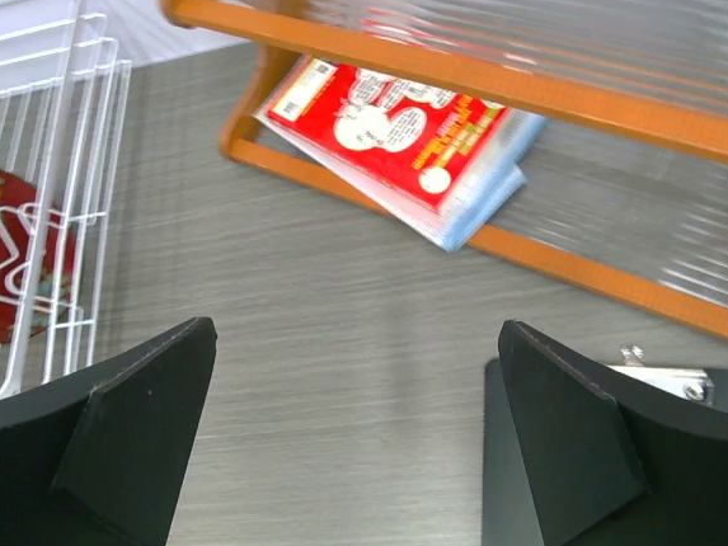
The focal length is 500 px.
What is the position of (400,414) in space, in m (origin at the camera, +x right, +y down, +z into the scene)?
(0.029, 0.110, 0.389)

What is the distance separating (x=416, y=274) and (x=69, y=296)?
338 millimetres

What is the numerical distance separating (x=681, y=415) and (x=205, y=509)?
0.40m

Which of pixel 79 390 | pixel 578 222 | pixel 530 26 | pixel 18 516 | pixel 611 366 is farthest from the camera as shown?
pixel 578 222

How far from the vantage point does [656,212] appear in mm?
387

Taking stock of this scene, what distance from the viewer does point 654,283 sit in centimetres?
35.8

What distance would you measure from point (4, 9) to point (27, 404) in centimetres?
58.9

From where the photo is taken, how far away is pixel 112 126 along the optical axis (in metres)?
0.55

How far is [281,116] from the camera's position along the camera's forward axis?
0.45 m

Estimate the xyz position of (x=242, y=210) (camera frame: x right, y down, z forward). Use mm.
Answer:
(-117, -60, 476)

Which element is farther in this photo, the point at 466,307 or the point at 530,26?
the point at 466,307

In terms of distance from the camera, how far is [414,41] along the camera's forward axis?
11.87 inches

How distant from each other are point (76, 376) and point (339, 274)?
0.34 m

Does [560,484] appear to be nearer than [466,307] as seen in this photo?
Yes

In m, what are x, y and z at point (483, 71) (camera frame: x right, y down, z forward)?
(0.068, -0.115, 0.283)

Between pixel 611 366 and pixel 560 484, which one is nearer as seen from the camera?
pixel 560 484

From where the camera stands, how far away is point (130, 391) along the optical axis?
98 millimetres

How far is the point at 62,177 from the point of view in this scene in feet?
1.77

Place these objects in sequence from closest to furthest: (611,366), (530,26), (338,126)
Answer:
(530,26), (611,366), (338,126)

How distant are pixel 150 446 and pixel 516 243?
0.33m

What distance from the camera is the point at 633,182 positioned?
15.63 inches

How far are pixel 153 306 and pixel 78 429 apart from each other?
413 mm

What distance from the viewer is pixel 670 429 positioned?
6.7 cm
